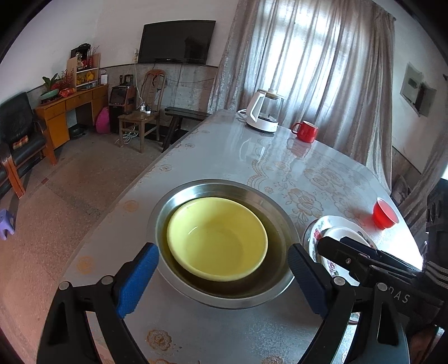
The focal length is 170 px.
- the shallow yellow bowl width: 0.114 meters
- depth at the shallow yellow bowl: 0.223 meters
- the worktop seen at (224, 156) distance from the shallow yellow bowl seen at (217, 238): 0.246 meters
